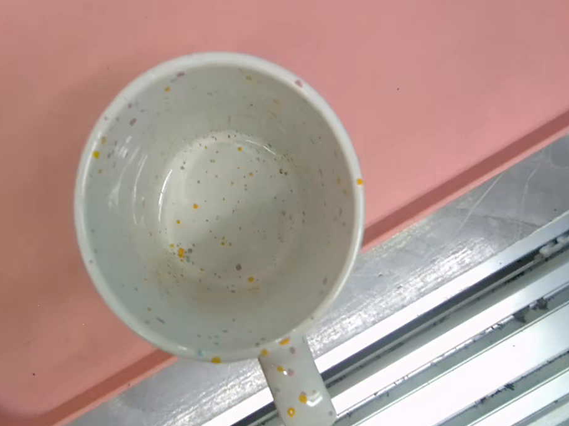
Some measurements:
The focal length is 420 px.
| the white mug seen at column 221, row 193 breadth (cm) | 8.7 |
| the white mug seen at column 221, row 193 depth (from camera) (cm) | 21.4 |
